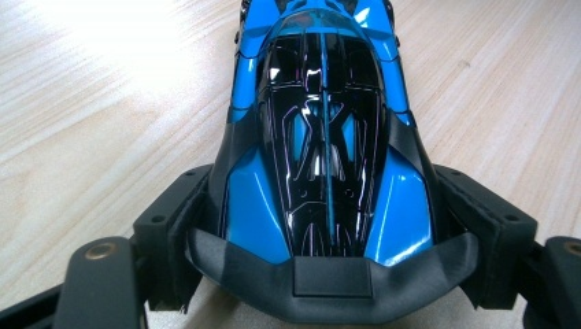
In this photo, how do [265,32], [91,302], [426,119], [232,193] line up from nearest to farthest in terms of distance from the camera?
1. [91,302]
2. [232,193]
3. [265,32]
4. [426,119]

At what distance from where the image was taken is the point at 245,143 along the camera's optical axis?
8.1 centimetres

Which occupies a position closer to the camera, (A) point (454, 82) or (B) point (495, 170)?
(B) point (495, 170)

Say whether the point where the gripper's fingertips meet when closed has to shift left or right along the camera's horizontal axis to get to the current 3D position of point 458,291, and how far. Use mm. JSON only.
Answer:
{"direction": "right", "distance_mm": 43}

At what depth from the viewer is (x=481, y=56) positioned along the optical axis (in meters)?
0.15

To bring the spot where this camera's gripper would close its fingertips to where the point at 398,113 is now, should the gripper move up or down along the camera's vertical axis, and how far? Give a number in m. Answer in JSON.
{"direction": "up", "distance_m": 0.023}

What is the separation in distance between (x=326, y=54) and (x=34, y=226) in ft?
0.38

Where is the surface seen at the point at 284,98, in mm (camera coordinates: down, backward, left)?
(-18, -81, 2)

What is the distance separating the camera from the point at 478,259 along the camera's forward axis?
0.06 meters

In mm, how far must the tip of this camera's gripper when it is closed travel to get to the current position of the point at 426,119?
59

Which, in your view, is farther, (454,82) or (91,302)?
(454,82)

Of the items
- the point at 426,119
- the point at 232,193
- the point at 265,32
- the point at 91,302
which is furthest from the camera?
the point at 426,119

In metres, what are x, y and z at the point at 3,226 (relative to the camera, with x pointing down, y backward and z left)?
(0.022, -0.104, 0.102)

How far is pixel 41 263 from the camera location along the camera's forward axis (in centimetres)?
9.8

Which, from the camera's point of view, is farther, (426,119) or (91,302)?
(426,119)

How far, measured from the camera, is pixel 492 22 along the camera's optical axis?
16.4 centimetres

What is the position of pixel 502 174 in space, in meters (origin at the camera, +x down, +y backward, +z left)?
(0.004, -0.116, -0.083)

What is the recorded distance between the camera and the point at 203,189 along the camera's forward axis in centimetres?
8.1

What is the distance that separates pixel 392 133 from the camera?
3.26 inches

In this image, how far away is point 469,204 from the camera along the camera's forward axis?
0.07 m

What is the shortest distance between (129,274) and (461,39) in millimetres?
180

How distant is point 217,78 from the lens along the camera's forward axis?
141mm

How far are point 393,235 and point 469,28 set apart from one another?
0.15 m

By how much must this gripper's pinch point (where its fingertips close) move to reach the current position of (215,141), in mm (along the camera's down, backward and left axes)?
(-17, -9, 40)

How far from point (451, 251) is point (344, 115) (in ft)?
0.13

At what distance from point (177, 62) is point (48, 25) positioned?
3.17 inches

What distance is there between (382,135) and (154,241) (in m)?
0.06
